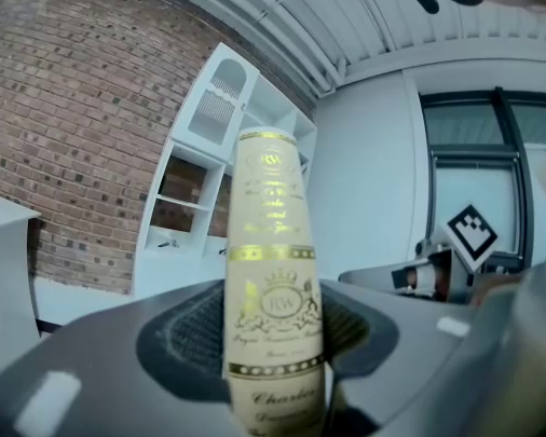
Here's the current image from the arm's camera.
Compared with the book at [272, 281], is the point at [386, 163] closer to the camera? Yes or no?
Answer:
No.
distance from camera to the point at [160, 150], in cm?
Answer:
78.0 cm.
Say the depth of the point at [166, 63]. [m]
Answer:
0.641 m.
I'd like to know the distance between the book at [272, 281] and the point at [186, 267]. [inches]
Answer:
26.2 in.
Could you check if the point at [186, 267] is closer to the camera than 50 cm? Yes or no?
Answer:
No.
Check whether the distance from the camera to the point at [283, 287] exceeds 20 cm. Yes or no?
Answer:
No.
